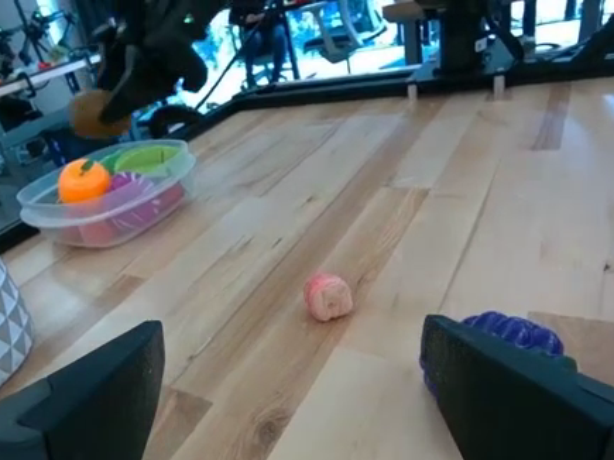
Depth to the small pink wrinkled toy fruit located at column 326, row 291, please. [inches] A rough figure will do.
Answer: 10 inches
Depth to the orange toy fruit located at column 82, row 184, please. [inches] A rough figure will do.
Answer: 17 inches
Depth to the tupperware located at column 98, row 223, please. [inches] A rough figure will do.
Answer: 17 inches
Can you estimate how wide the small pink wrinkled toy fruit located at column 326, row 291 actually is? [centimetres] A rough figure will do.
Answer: 3 centimetres
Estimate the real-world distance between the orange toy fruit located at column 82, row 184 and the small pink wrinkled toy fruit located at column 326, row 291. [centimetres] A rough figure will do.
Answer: 28 centimetres
